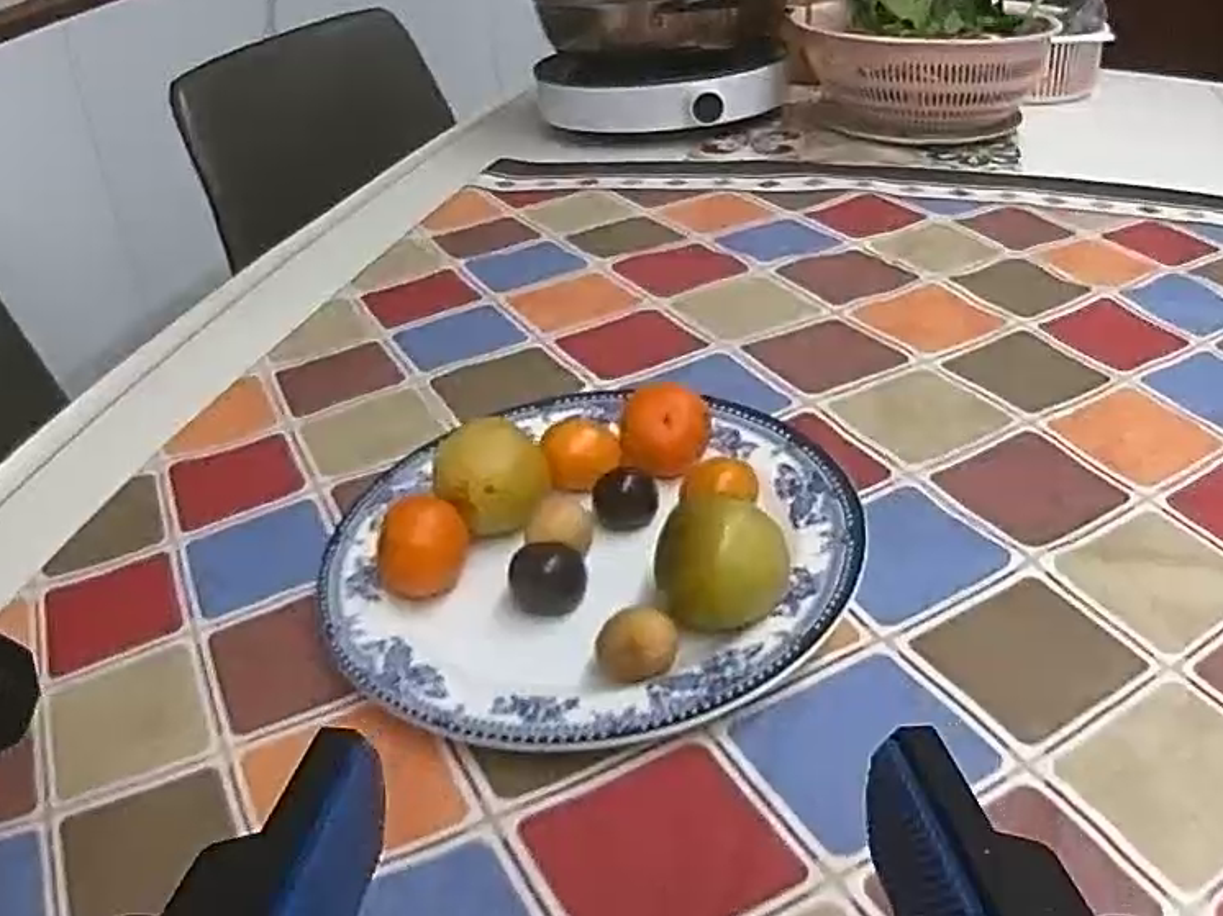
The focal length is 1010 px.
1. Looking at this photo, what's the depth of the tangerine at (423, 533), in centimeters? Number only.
38.0
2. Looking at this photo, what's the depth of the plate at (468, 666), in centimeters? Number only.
35.6
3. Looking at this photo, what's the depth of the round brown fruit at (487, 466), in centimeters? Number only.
40.2
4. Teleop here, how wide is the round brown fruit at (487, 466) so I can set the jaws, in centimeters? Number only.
4.6
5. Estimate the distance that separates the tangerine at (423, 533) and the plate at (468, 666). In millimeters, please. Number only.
56
